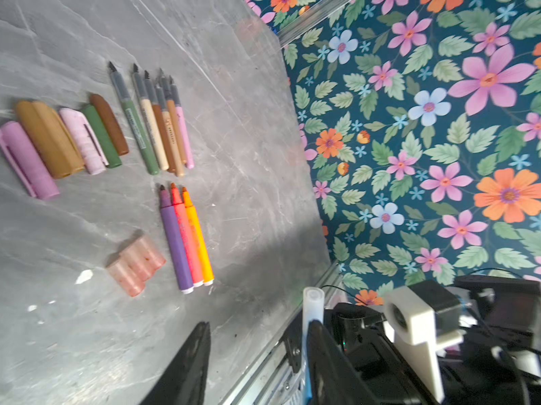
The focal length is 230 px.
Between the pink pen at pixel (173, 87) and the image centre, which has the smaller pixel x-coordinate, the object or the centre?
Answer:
the object
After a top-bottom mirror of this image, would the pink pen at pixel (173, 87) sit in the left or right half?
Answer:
left
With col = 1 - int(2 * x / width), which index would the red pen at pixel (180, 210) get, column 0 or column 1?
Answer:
column 1
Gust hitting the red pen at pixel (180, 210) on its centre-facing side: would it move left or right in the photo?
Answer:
left
